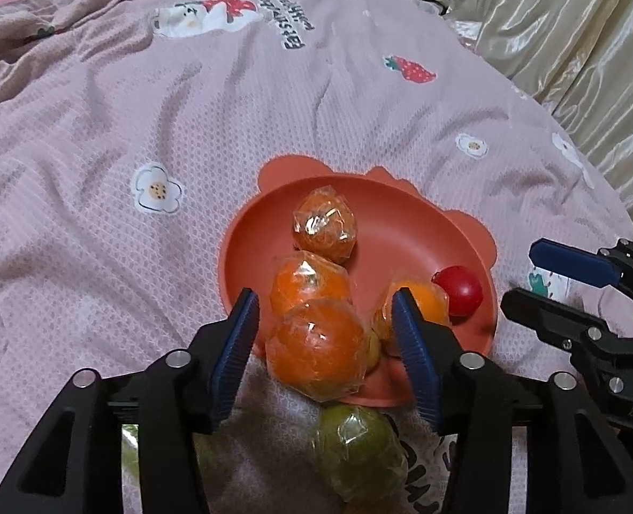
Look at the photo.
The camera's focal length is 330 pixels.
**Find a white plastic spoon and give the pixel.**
I'd need a view that shows the white plastic spoon, and this one doesn't.

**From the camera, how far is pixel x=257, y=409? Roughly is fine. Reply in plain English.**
The scene depth at pixel x=257, y=409 is 143 mm.

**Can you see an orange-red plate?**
yes

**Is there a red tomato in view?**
yes

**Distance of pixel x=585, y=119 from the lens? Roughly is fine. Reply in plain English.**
From the viewpoint of this photo, pixel x=585, y=119 is 1006 mm away.

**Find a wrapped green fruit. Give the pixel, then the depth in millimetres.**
x=359, y=454, 122 mm

